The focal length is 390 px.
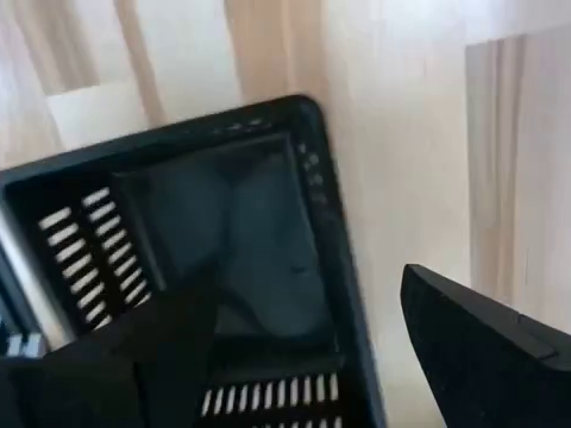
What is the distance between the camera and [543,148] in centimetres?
16.9

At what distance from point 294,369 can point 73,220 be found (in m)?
0.139

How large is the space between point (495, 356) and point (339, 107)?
0.123 m

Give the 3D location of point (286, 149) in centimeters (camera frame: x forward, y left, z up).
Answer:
(17.3, 0.0, 2.9)

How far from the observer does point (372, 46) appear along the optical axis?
0.159 m

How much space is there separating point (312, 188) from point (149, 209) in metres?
0.096

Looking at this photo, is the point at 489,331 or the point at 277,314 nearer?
the point at 489,331

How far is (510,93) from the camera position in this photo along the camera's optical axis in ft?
0.533

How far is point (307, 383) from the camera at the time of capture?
0.703 ft

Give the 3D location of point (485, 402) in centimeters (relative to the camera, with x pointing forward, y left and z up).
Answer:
(7.2, -3.7, -3.5)

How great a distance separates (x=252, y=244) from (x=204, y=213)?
28 millimetres

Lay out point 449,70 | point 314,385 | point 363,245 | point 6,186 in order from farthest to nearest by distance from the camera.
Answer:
1. point 314,385
2. point 363,245
3. point 449,70
4. point 6,186

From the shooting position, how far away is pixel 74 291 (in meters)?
0.162

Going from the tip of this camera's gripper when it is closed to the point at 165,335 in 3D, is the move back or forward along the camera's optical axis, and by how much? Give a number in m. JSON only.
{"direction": "back", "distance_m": 0.043}

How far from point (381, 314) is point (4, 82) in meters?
0.216

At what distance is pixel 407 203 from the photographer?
0.182 metres

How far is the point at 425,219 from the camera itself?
18.4 centimetres

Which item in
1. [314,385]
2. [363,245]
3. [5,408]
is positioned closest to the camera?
[5,408]

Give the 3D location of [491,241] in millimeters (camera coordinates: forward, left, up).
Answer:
(186, -98, -13)

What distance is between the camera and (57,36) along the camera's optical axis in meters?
0.165

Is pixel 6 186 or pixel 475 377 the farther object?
pixel 6 186

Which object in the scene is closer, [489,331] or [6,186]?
[489,331]

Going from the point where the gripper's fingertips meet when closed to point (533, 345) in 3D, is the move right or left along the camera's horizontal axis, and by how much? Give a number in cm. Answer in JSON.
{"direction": "right", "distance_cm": 3.4}

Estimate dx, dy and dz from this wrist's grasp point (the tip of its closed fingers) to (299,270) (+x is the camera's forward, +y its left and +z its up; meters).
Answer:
(0.086, 0.000, -0.009)

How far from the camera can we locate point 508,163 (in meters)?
0.173

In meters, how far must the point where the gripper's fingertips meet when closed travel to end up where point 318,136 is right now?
0.045
